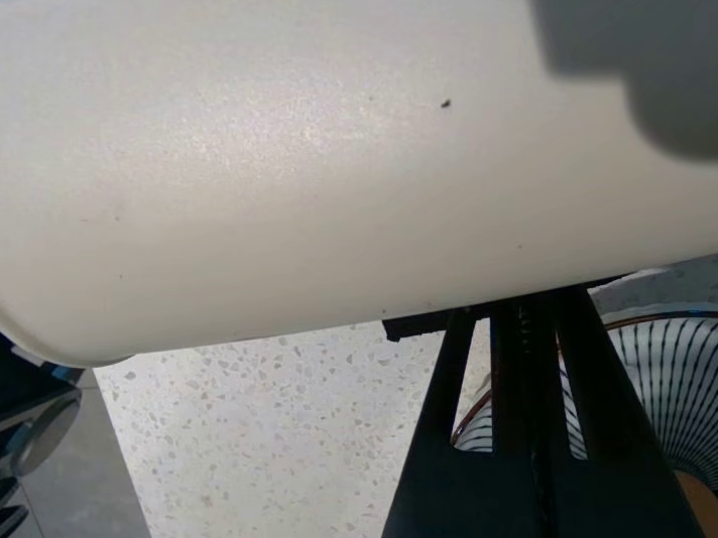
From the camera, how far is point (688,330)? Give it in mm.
212 mm.

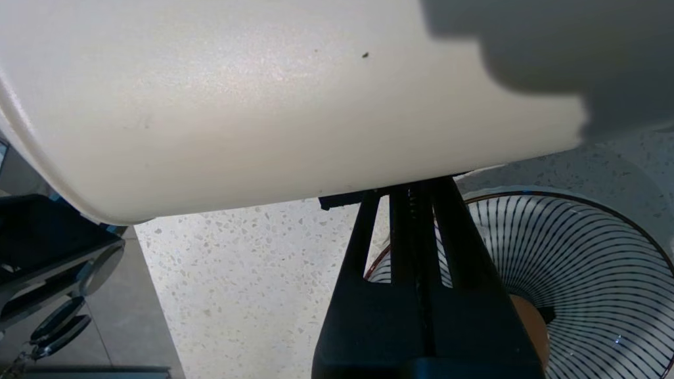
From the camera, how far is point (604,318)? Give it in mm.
245 mm.

